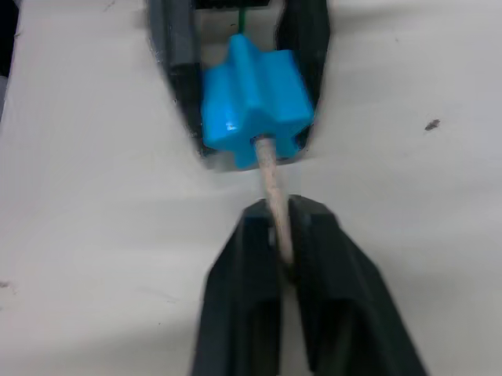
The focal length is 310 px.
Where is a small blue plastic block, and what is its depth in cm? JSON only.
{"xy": [255, 93], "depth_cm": 8.5}
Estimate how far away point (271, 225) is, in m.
0.086
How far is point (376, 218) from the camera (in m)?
0.101
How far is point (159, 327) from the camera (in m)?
0.087
